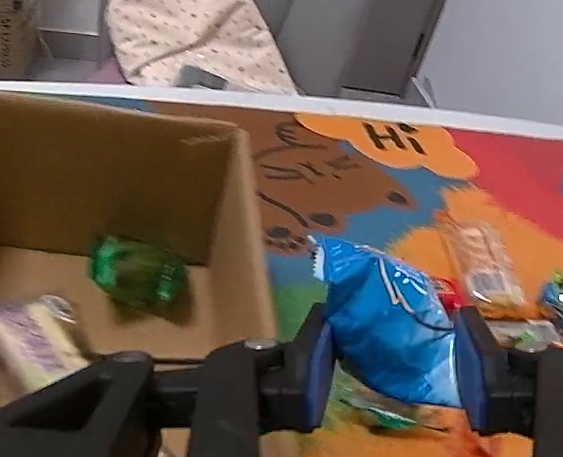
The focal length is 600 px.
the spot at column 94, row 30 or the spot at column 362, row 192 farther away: the spot at column 94, row 30
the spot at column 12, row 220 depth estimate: 30.7 cm
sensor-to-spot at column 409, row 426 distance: 29.6 cm
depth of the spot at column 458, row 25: 186.2 cm
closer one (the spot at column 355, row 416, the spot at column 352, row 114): the spot at column 355, row 416
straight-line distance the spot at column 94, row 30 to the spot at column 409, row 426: 180.0 cm
